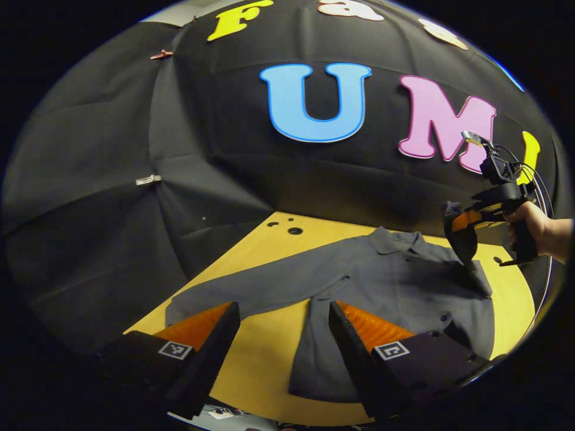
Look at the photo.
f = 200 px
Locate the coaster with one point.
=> Not in the image
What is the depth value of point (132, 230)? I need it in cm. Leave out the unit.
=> 53.4
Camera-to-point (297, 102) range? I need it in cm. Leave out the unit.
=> 49.1
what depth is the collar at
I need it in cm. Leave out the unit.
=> 57.8
